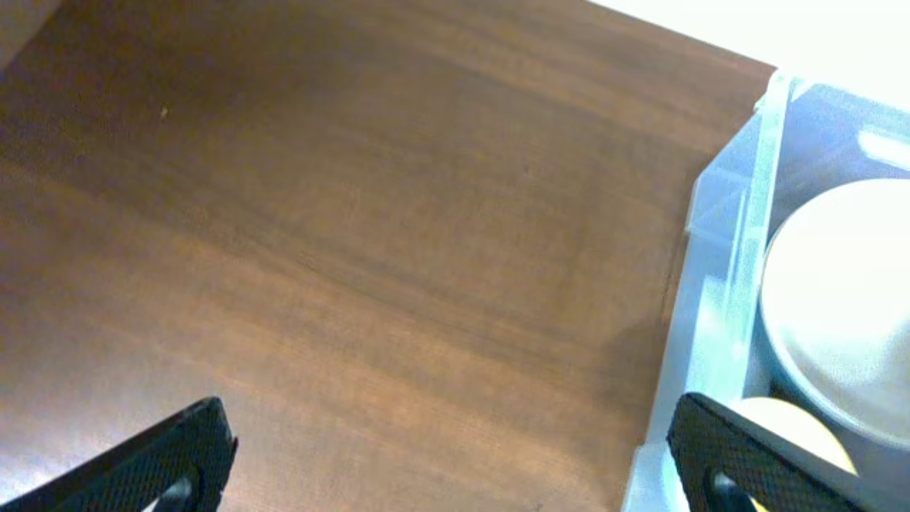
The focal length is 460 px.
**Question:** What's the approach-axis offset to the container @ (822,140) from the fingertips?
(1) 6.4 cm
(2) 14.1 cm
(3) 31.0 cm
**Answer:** 3

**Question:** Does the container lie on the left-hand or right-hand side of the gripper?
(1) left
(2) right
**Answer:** 2

